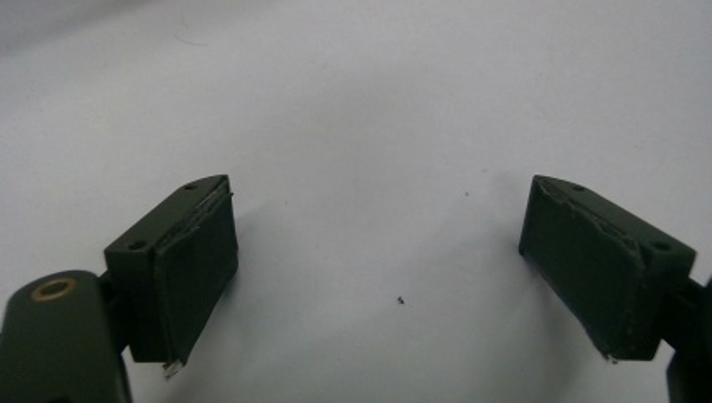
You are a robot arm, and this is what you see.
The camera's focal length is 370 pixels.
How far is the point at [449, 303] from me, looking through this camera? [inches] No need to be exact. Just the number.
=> 4
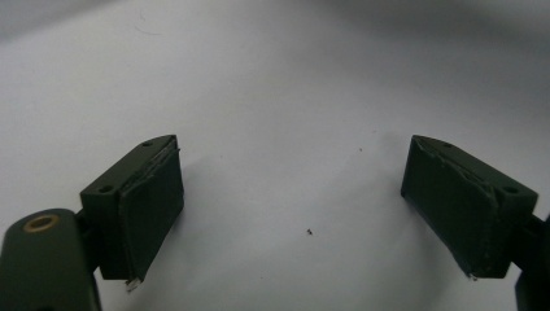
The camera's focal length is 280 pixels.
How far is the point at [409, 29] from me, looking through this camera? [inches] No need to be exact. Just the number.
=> 6
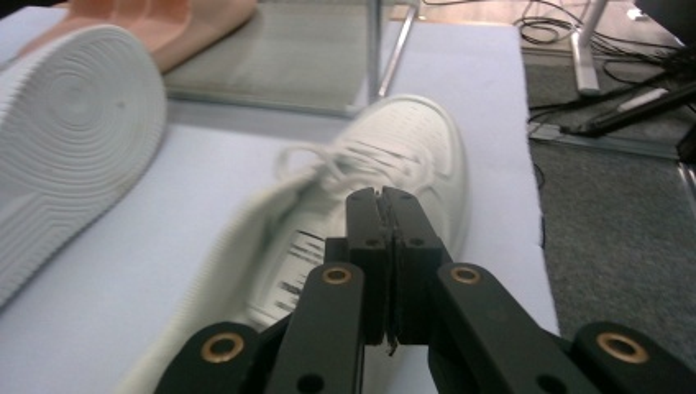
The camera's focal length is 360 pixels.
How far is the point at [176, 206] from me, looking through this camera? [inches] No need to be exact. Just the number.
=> 11
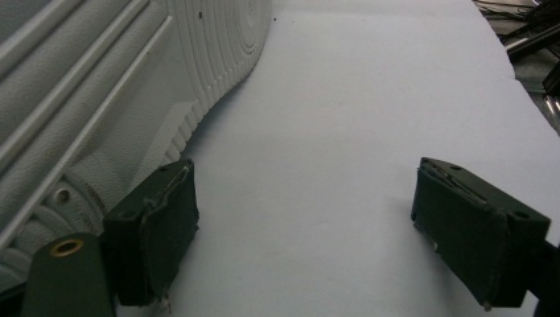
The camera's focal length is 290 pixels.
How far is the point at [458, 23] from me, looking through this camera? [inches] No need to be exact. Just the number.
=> 7
